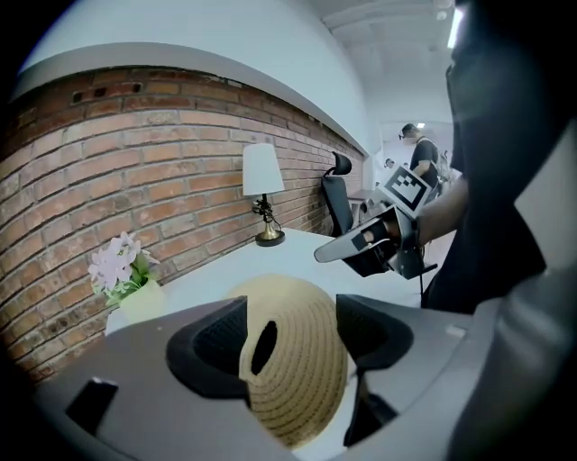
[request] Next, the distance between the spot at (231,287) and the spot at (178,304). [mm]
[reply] around 153 mm
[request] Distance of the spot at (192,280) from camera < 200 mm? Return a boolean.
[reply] false
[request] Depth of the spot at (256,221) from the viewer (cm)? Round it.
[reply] around 62 cm
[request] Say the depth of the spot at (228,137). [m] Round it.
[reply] around 0.44 m
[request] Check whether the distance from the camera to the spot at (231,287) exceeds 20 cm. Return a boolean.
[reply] true
